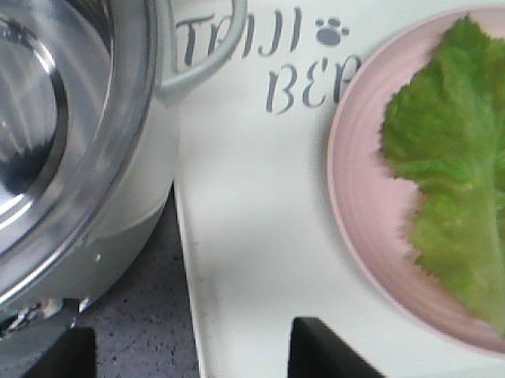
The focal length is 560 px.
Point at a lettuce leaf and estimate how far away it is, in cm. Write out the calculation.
Position in the image: (471, 130)
Opposite edges: (472, 19), (472, 311)
Span in pixels = 311 − 19 = 292 px
True span ≈ 16.3 cm
Distance from the camera = focal length × true span / span in pixels = 560 × 16.3 / 292 = 31.3 cm
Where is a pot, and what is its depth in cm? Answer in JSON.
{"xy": [10, 98], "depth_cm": 30.8}
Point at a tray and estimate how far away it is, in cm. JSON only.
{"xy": [268, 260], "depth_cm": 31.5}
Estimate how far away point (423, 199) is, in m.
0.312
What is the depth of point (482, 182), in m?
0.295
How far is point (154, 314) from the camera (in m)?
0.312
